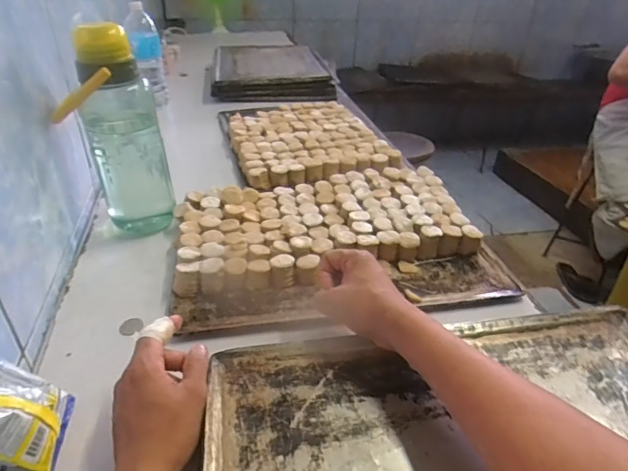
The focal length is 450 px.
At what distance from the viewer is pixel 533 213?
99.80 inches

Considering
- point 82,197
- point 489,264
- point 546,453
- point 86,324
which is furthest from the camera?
point 82,197

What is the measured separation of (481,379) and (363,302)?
0.128m

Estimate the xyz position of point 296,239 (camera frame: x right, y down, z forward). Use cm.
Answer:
(-2.5, 0.5, 64.6)

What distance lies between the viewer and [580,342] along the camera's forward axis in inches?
18.34

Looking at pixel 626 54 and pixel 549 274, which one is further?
pixel 549 274

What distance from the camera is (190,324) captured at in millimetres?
541

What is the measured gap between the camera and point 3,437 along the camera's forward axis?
1.221 ft

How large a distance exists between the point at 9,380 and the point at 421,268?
1.637ft

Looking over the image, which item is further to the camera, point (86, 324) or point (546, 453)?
point (86, 324)

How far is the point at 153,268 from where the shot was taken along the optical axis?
644 millimetres

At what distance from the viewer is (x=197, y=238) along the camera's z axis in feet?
2.082

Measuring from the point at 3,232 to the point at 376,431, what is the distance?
0.417 metres

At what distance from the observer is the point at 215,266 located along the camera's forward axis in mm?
588

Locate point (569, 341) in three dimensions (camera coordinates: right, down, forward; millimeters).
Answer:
(266, 110, 468)

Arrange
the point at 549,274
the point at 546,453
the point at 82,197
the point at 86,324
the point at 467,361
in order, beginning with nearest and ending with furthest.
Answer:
1. the point at 546,453
2. the point at 467,361
3. the point at 86,324
4. the point at 82,197
5. the point at 549,274

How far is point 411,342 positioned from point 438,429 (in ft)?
0.264

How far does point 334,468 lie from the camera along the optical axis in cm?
35.7

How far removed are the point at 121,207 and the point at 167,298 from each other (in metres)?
0.171

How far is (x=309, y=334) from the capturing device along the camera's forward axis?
0.532 metres

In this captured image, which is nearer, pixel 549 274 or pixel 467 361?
pixel 467 361

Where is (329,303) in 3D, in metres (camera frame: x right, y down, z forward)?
(0.015, 0.068, 0.446)

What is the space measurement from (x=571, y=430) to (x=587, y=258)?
2279 millimetres
